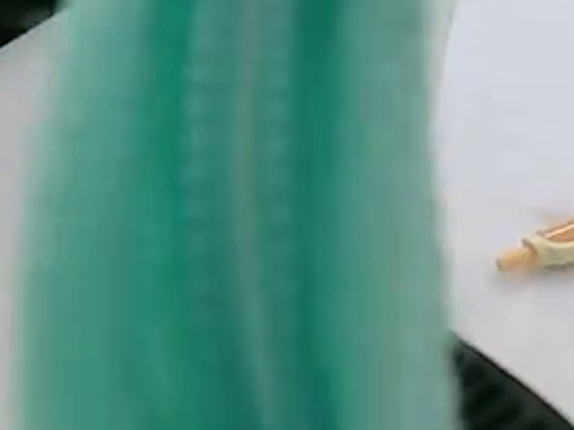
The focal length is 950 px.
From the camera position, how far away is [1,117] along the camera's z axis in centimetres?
43.0

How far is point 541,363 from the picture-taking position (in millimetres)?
285

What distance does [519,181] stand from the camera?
321mm

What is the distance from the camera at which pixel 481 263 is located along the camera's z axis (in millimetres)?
310

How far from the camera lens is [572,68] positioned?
33.9cm

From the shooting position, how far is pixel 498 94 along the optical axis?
0.345 m

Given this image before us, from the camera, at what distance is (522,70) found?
0.346 metres

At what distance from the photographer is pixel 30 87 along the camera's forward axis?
1.428 ft

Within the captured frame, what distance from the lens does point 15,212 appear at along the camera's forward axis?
0.394 m
